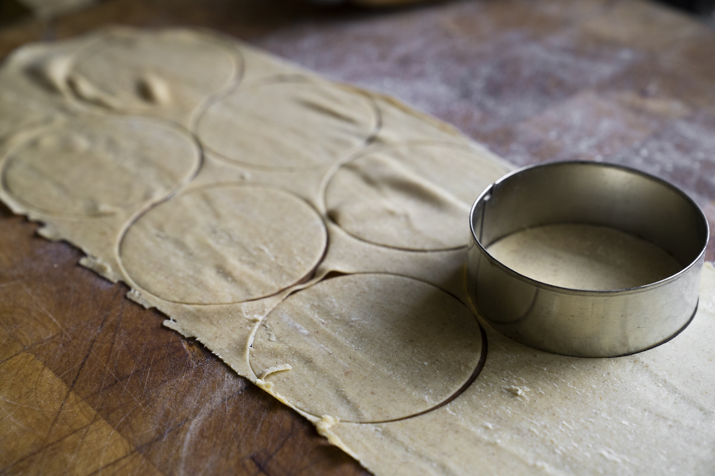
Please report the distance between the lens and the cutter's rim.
36.5 cm
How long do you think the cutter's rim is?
9.7 cm
